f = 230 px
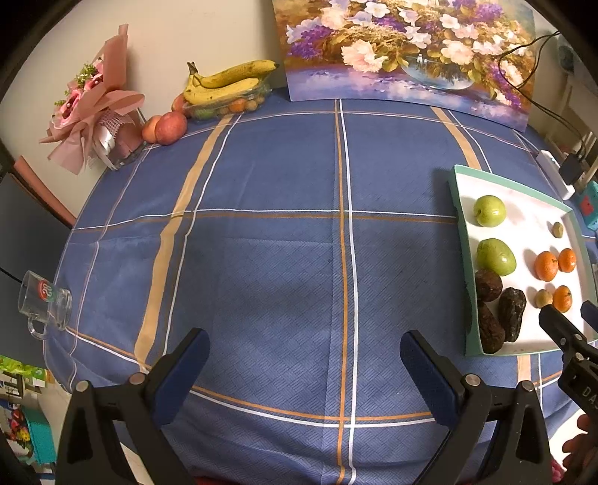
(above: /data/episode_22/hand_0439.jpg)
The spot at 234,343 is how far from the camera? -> It's about 0.202 meters away.
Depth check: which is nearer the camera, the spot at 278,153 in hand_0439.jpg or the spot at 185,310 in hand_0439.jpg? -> Going with the spot at 185,310 in hand_0439.jpg.
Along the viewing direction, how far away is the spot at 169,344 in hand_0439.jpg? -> Roughly 0.207 meters from the viewpoint.
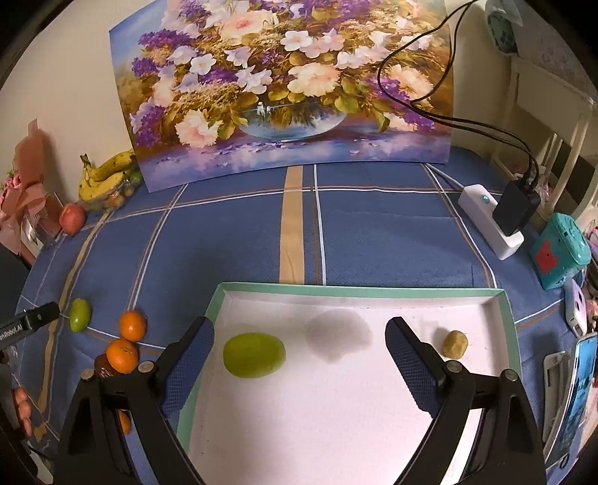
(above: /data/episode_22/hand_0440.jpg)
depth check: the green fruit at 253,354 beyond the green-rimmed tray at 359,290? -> no
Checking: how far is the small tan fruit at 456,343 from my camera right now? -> I'd estimate 0.149 meters.
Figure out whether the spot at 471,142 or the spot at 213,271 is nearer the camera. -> The spot at 213,271, by the look of it.
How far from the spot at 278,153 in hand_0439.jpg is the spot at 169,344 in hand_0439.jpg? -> I get 0.287 meters.
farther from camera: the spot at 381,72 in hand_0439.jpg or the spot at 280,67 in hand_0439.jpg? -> The spot at 280,67 in hand_0439.jpg, I'd say.
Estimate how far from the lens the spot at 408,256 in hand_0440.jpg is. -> About 0.227 meters from the camera.
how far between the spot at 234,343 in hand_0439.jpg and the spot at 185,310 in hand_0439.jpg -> Straight line: 0.069 meters.
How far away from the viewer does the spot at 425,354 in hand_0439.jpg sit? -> About 0.078 meters.
